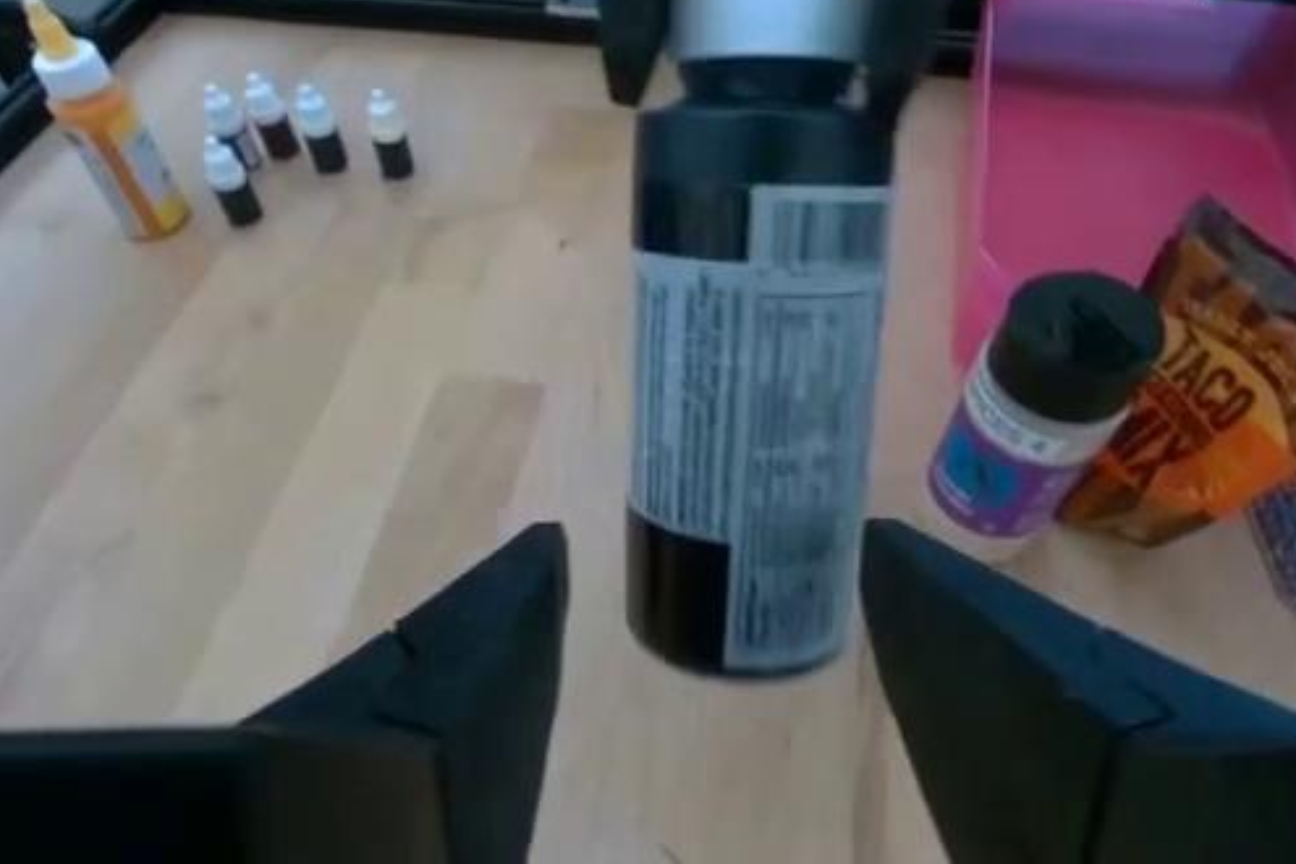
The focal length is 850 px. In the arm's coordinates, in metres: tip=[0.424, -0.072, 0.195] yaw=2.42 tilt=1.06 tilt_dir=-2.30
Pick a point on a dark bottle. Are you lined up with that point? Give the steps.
Dark bottle: pixel (752, 417)
Where the gripper would land if it went straight down: (708, 549)
Gap right in the picture ≈ 0.005 m
Gap up in the picture ≈ 0.010 m
Picture right, in the arm's axes = (cos(yaw), sin(yaw)) = (cos(2.42), sin(2.42)) = (-0.751, 0.661)
Picture up, in the arm's axes = (-sin(yaw), cos(yaw)) = (-0.661, -0.751)
Move = gap right × picture right + gap up × picture up = 0.005 × (-0.751, 0.661) + 0.010 × (-0.661, -0.751) = (-0.010, -0.004) m
Goal = tip + move = (0.424, -0.072) + (-0.010, -0.004) = (0.414, -0.076) m
Length of the move = √((-0.010)² + (-0.004)²) = 0.011 m
Lined up (within 0.02 m)? 0.011 < 0.02, so yes
